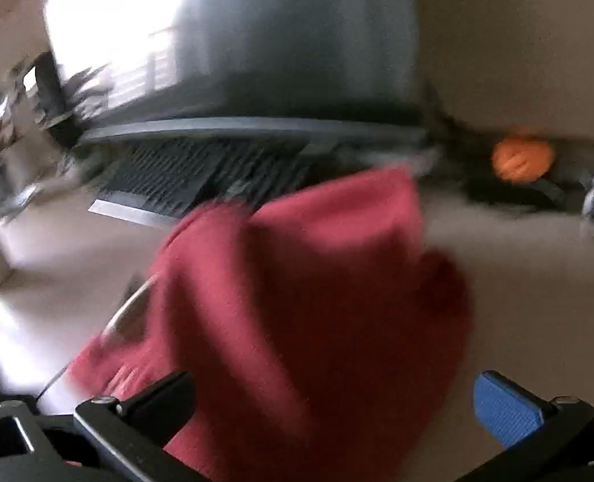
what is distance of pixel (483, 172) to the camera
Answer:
Approximately 0.404 m.
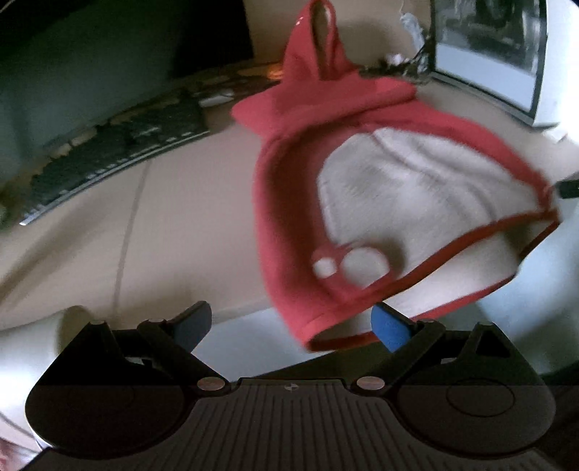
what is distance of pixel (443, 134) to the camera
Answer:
Approximately 0.300 m.
